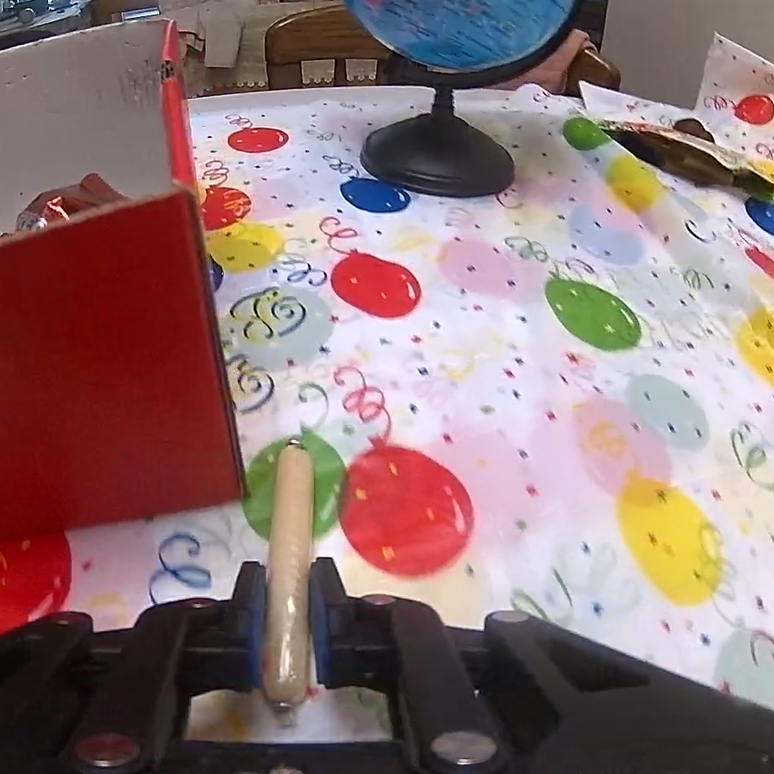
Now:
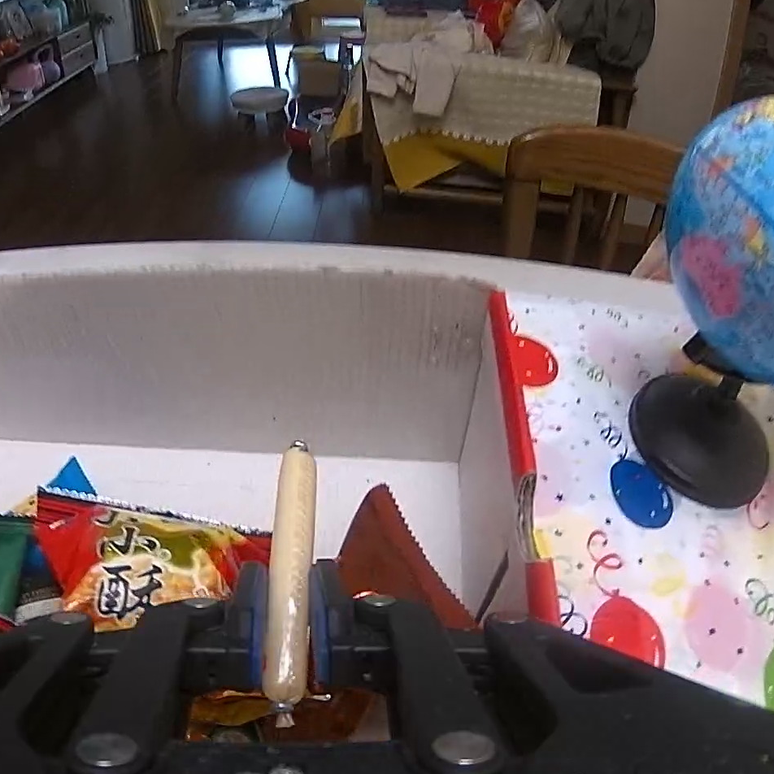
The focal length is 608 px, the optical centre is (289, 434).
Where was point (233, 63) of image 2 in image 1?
hidden
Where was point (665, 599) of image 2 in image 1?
[411, 252]
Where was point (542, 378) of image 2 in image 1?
[272, 145]
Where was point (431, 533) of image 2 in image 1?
hidden
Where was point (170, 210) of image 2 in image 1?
out of view
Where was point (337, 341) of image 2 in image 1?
[55, 102]
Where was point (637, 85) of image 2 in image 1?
hidden
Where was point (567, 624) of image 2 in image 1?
[305, 278]
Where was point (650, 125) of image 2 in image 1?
hidden
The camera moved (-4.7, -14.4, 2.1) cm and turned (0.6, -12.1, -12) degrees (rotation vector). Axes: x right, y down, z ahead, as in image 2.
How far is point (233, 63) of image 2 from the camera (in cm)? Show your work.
In image 1: hidden, so can't triangulate
Depth ≈ 340.6 cm
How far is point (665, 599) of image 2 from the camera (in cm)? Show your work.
In image 1: (411, 252)
Lens distortion: too large to triangulate
Depth ≈ 24.2 cm
